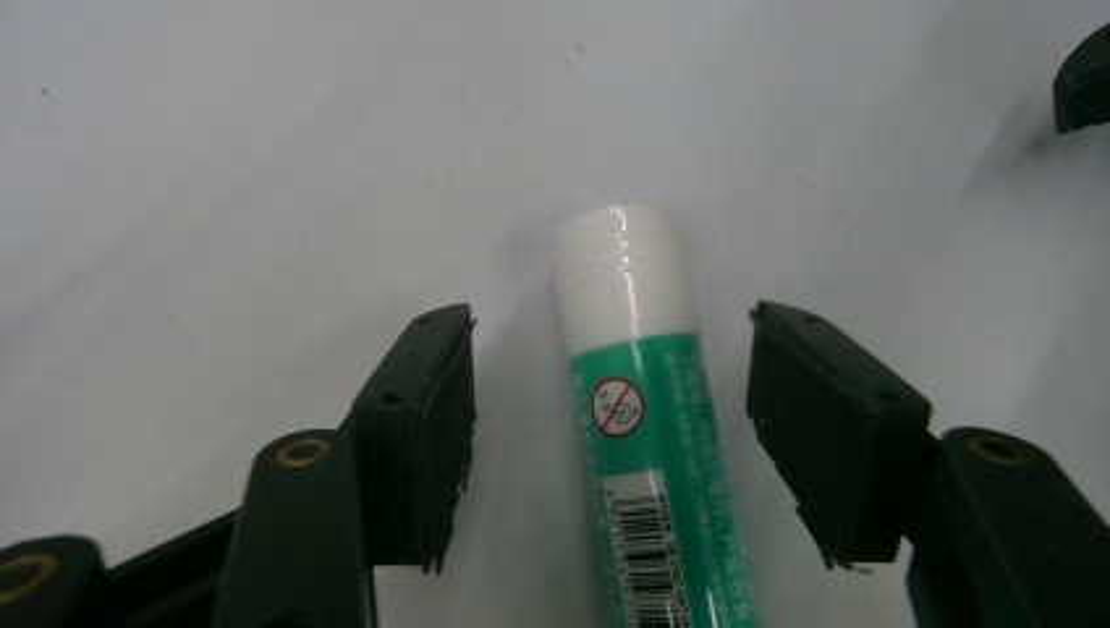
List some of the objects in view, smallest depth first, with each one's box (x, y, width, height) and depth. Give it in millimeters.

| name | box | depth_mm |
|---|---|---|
| black plastic object | [0, 304, 476, 324] | 67 |
| black plastic object | [746, 304, 186, 261] | 84 |
| green glue stick | [555, 207, 204, 421] | 90 |

